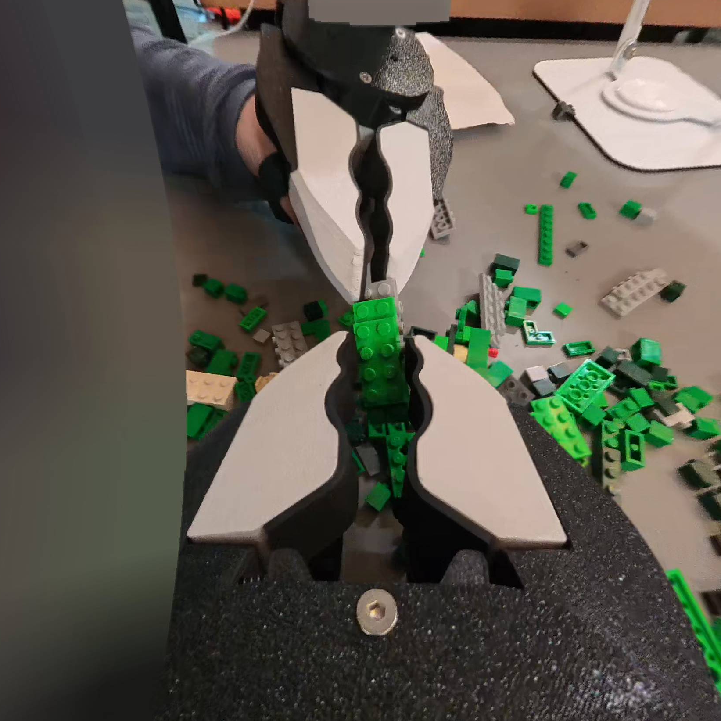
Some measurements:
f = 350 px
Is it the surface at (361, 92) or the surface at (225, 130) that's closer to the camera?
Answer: the surface at (361, 92)
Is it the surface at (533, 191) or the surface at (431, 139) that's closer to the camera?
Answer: the surface at (431, 139)
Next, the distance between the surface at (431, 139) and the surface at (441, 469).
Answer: around 160 mm
